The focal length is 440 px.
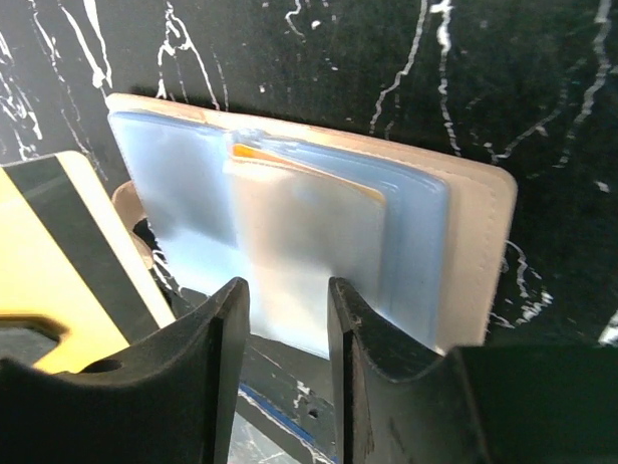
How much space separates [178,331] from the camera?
0.094 meters

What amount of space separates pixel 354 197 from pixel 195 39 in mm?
72

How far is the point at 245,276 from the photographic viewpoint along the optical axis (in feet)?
0.585

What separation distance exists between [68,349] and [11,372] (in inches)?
4.82

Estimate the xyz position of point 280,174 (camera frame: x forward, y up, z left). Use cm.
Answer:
(13.2, 1.7, 0.9)

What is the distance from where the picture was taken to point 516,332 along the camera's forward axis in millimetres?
124

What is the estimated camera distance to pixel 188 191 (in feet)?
0.549

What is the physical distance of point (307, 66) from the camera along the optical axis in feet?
0.382

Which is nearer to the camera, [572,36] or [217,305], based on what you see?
[572,36]

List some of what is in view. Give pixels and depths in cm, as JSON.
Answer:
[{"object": "blue sleeves", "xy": [304, 231], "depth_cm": 14.1}]

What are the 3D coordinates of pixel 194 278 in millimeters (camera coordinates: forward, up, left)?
(205, -22, 54)

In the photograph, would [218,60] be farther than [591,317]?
Yes

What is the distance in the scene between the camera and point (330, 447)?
269 millimetres

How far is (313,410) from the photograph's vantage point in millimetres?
251

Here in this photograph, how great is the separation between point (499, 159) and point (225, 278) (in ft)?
0.416

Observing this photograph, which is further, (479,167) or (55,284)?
(55,284)

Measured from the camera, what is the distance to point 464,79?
93 mm

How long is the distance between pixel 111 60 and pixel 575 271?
175mm
